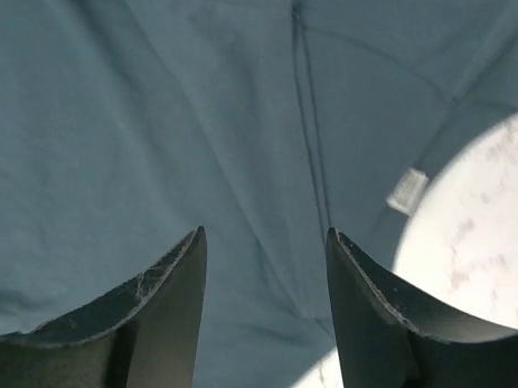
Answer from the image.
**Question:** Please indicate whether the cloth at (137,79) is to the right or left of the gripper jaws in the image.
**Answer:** Left

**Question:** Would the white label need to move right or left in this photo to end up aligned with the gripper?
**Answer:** Left

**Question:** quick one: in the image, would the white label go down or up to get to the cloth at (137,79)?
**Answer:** Up

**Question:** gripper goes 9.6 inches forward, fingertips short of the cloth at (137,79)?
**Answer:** No

